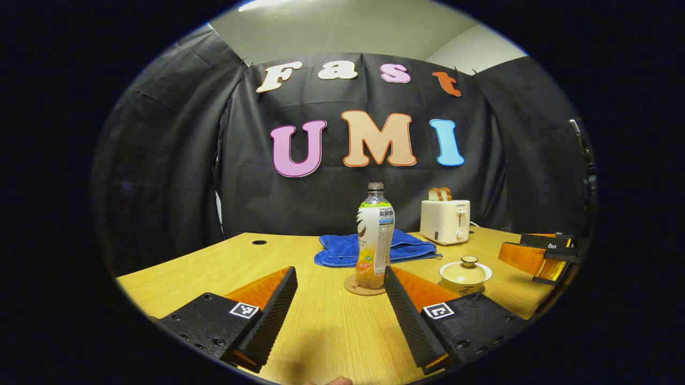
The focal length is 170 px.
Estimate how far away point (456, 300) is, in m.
0.065
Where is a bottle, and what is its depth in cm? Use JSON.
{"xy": [375, 235], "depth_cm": 24.8}
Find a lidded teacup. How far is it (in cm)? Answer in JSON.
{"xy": [464, 272], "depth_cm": 19.8}
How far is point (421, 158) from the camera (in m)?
0.741
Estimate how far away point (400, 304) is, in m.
0.090
